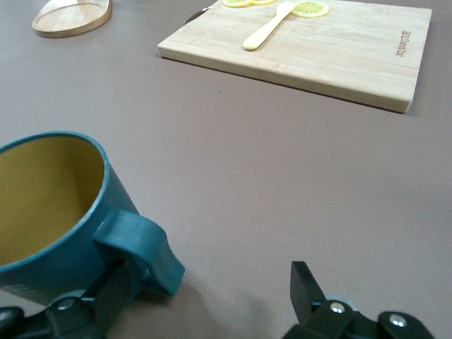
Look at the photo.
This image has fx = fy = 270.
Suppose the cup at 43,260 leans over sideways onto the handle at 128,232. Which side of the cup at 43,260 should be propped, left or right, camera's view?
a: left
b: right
b
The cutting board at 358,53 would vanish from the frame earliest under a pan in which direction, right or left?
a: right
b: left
b
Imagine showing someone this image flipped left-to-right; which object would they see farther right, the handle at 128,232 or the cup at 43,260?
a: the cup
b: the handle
a
